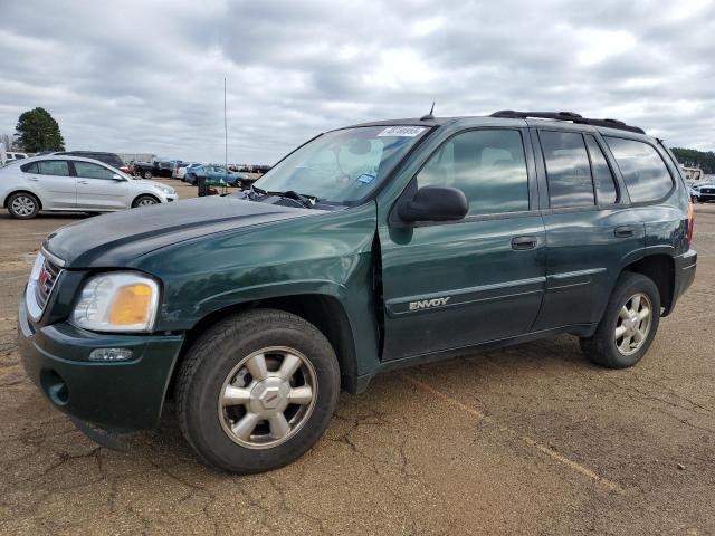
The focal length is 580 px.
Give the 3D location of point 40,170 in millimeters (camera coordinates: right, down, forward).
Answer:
(-7197, -2221, 13227)

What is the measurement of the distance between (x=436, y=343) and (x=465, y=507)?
94cm

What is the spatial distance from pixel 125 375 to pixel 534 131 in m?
2.83

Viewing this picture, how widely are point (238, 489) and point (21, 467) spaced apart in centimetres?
104

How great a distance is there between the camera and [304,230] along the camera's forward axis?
2.79 meters

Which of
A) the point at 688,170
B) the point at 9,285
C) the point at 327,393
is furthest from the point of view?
the point at 688,170

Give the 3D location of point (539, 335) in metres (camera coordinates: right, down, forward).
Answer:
(1.18, 0.44, 3.78)

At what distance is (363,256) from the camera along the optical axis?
2.92 meters

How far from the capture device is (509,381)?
4.07 metres

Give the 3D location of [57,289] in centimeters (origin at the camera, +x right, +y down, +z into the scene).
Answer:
(-130, 9, 252)

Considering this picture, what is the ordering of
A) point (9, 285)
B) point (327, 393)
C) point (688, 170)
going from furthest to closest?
point (688, 170) > point (9, 285) > point (327, 393)

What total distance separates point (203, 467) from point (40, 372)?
33.8 inches

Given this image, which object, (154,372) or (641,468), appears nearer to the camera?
(154,372)

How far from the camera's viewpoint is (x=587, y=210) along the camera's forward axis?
12.6ft

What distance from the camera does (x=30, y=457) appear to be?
2.81m

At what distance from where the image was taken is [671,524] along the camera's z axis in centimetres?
251

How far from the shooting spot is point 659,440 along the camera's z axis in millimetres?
3271

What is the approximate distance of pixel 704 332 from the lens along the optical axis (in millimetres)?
5504

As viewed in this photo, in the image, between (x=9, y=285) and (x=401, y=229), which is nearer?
(x=401, y=229)

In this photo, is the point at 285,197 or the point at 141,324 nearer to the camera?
the point at 141,324

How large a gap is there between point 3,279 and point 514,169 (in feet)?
19.6

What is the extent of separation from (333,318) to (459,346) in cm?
87

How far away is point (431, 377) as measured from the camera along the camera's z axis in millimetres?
4059
